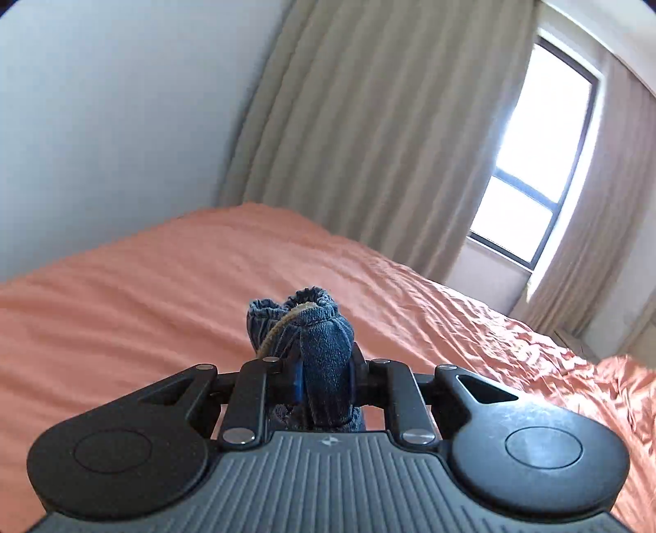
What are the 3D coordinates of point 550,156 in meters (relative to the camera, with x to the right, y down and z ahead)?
(1.416, -0.756, 1.482)

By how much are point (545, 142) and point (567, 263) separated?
77.8cm

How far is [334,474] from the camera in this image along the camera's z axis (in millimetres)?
50

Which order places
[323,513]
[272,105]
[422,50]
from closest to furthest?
[323,513] → [422,50] → [272,105]

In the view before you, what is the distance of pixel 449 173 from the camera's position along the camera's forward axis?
145.6 centimetres

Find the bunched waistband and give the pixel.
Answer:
[316,328]

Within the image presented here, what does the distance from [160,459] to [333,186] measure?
64.83 inches

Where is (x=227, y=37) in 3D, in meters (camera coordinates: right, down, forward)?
(-0.470, -1.090, 1.038)

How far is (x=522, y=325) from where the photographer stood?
1.023 meters

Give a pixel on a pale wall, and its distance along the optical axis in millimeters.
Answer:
(103, 103), 655 millimeters

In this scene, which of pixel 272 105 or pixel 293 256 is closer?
pixel 293 256

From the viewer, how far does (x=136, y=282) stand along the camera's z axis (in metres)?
0.428

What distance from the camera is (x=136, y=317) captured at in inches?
14.46

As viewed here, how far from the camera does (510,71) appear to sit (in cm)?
118.7

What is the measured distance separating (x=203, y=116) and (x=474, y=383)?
152.8cm

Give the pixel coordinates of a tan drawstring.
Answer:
(279, 324)

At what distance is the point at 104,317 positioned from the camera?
335 mm

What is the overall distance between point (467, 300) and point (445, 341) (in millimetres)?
420

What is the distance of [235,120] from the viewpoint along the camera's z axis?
1.508m

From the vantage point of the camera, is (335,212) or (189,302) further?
(335,212)

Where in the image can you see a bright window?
(533, 164)
